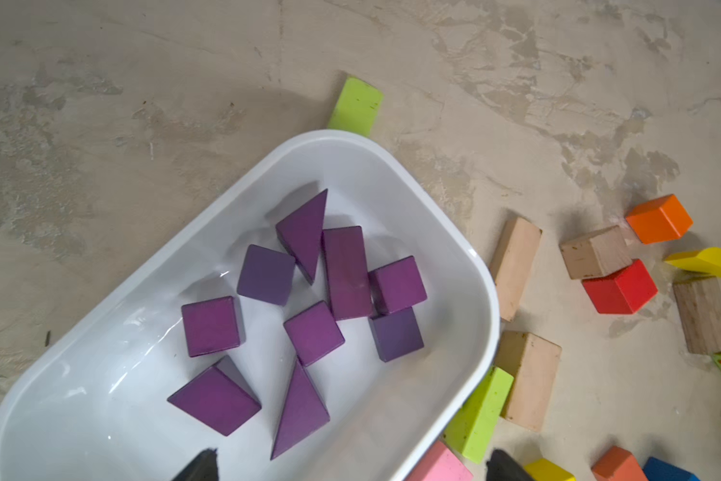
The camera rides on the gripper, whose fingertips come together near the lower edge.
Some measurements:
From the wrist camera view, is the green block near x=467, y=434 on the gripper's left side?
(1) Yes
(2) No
(2) No
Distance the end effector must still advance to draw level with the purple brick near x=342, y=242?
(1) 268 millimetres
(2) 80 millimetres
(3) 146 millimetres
(3) 146 millimetres
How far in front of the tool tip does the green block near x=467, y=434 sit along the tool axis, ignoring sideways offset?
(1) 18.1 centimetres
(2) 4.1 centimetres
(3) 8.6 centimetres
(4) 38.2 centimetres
(3) 8.6 centimetres
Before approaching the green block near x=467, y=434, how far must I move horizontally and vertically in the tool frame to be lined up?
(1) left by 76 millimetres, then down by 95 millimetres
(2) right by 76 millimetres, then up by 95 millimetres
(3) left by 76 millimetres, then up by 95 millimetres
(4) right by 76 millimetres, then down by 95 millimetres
(4) right by 76 millimetres, then down by 95 millimetres
